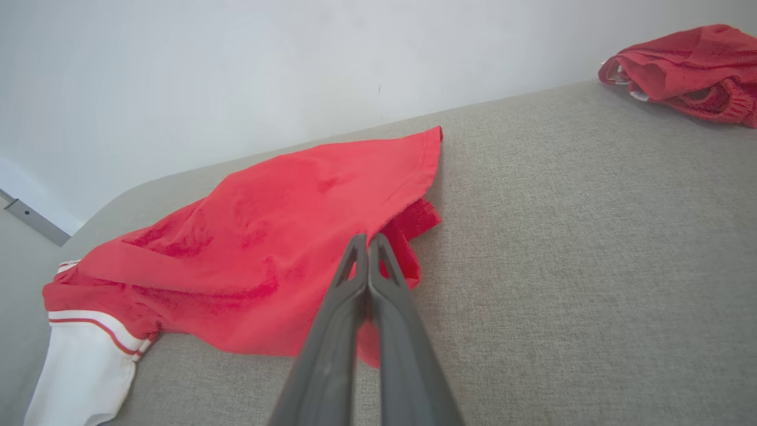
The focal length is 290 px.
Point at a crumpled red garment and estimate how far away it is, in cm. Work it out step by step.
Location: (686, 64)
Edges: (676, 109), (688, 30)
Span in pixels = √((688 - 676)² + (109 - 30)²) = 80 px
Actual span ≈ 6.2 cm
Depth = focal length · actual span / span in pixels = 290 · 6.2 / 80 = 22.5 cm
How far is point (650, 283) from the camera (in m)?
0.160
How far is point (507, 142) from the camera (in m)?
0.282
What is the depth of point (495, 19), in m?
0.428
